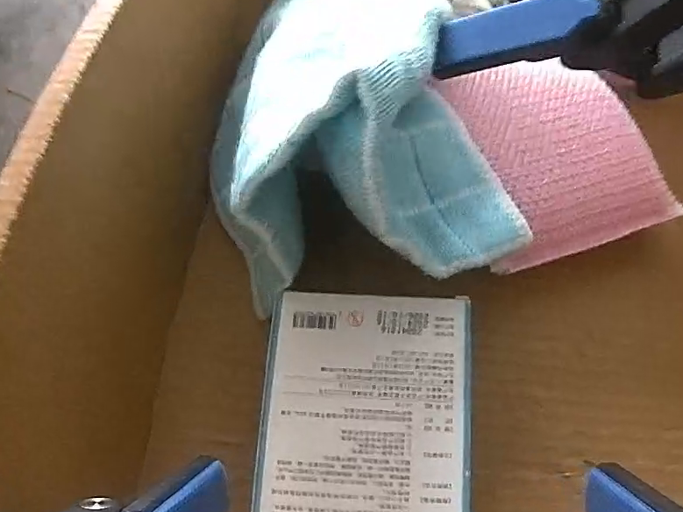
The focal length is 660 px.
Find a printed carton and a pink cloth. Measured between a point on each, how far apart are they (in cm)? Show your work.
Printed carton: at (362, 458), depth ≈ 19.7 cm
Pink cloth: at (568, 168), depth ≈ 25.0 cm
Difference across the image ≈ 12.7 cm
Depth difference = 25.0 - 19.7 = 5.3 cm
Straight-line distance = √(difference across the image² + depth difference²) = √(12.7² + 5.3²) = 13.8 cm
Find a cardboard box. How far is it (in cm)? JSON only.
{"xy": [53, 282], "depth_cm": 16.0}
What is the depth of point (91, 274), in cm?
18.0
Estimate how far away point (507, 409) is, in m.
0.23
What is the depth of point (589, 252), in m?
0.26
